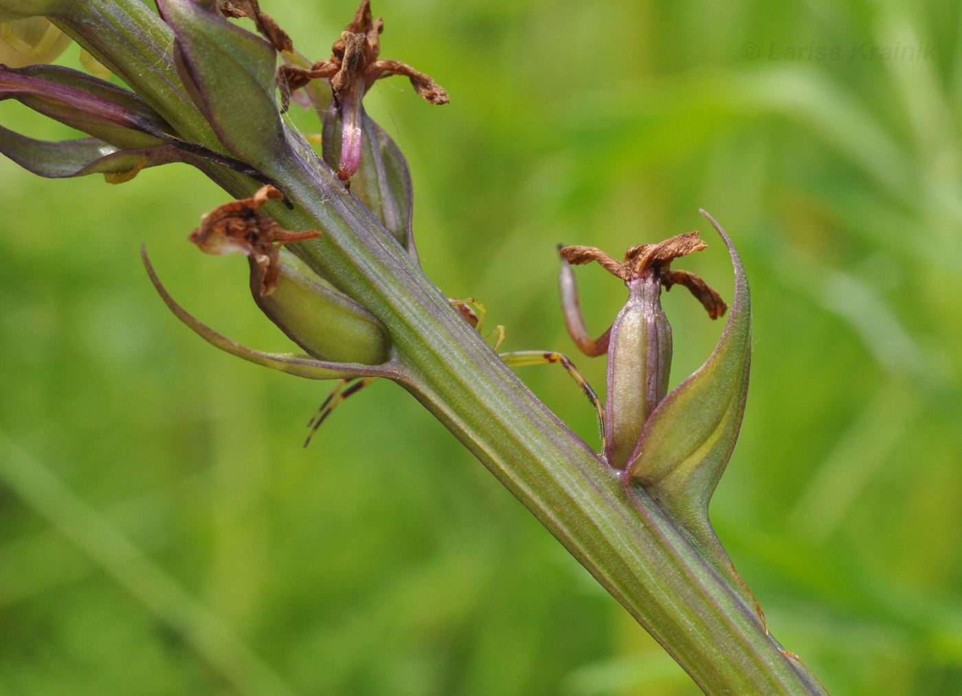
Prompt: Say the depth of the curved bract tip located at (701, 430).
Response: 63 mm

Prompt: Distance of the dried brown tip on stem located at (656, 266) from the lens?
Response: 70 mm

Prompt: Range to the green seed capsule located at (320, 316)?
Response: 61 mm

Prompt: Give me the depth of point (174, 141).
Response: 62 mm

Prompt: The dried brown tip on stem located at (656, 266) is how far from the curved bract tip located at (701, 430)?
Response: 11 mm

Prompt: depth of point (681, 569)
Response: 63 mm

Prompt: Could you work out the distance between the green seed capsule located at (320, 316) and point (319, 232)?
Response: 4 mm

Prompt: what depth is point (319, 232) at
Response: 62 mm

